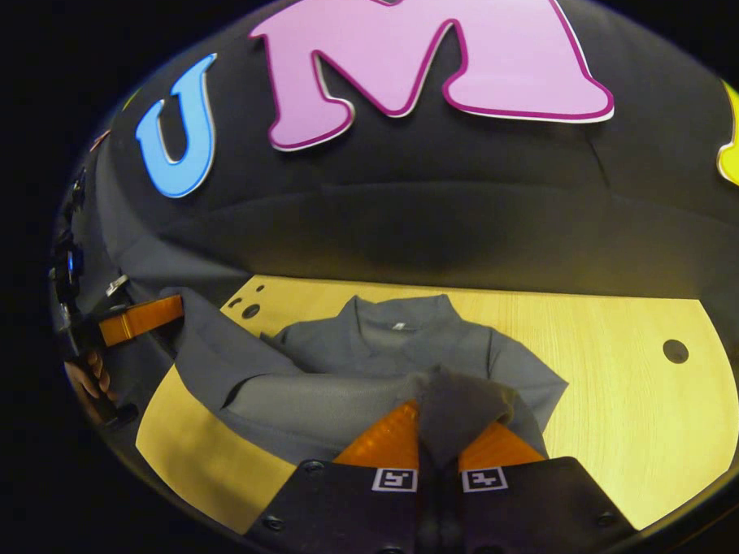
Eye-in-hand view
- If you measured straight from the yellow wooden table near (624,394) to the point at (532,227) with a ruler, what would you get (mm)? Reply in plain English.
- About 281 millimetres, straight-line.
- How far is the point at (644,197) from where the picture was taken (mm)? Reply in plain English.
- Depth: 149 millimetres.
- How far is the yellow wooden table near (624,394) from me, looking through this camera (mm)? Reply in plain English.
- Estimated at 171 millimetres.
